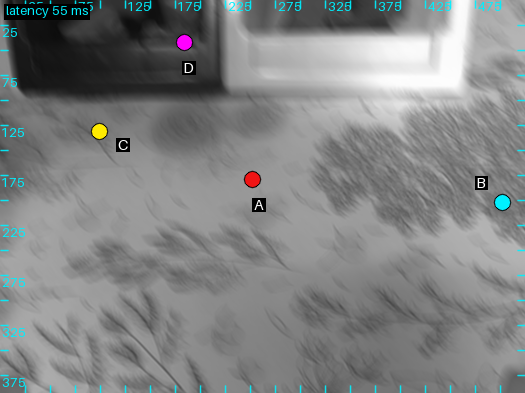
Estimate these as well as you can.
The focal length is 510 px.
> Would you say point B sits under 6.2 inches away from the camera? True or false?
False
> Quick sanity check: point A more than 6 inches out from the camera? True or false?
True
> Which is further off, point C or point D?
It's point C.
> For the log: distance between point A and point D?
3.0 inches
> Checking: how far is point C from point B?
roughly 8.7 inches
